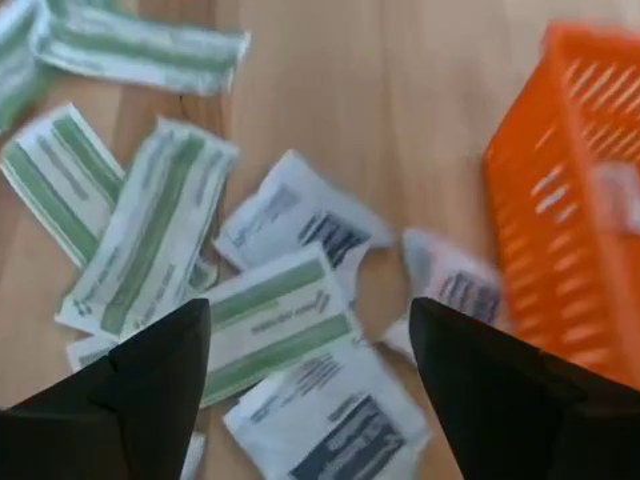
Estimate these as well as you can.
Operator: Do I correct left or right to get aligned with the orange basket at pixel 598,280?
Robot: right
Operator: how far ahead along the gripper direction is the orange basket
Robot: 0.7 cm
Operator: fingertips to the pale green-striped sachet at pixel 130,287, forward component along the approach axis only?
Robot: 3.2 cm
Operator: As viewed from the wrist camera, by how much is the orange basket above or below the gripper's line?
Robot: 0.6 cm up
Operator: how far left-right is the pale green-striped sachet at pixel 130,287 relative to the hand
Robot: 5.9 cm to the left
